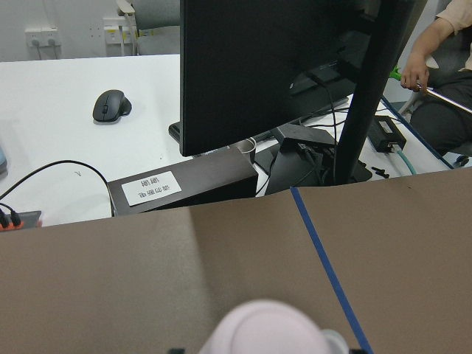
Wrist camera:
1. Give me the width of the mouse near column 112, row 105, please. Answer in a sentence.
From the image, the width of the mouse near column 112, row 105 is estimated at 7.8 cm.
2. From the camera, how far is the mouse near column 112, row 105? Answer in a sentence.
The mouse near column 112, row 105 is at a depth of 74.6 cm.
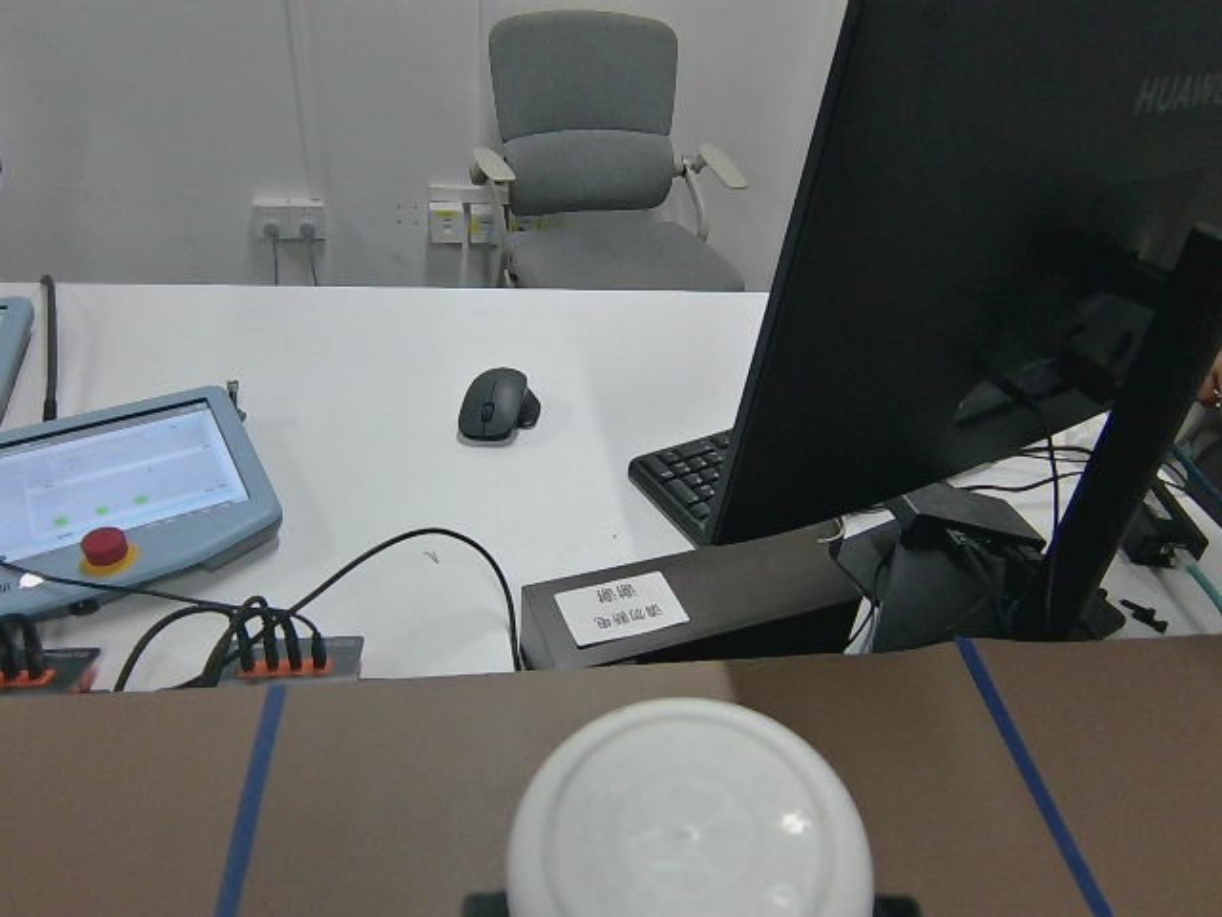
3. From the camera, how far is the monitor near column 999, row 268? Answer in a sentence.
The monitor near column 999, row 268 is at a depth of 49.8 cm.
